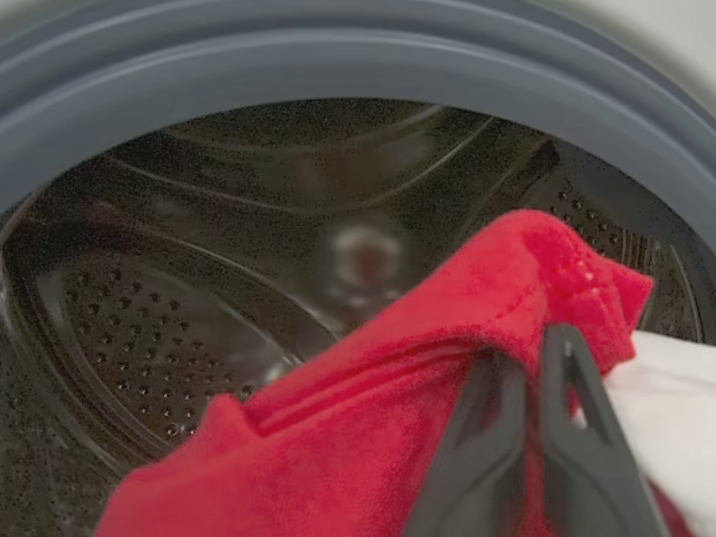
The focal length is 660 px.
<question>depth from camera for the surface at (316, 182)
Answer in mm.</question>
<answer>About 467 mm from the camera.</answer>
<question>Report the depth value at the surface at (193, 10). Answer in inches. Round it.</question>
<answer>6 in, roughly.</answer>
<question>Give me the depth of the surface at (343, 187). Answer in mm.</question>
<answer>I'd estimate 465 mm.</answer>
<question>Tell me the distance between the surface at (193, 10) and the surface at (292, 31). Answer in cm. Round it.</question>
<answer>Close to 2 cm.</answer>
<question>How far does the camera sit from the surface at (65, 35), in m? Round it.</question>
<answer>About 0.15 m from the camera.</answer>
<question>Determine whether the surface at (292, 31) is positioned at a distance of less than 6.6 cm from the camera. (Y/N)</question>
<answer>N.</answer>
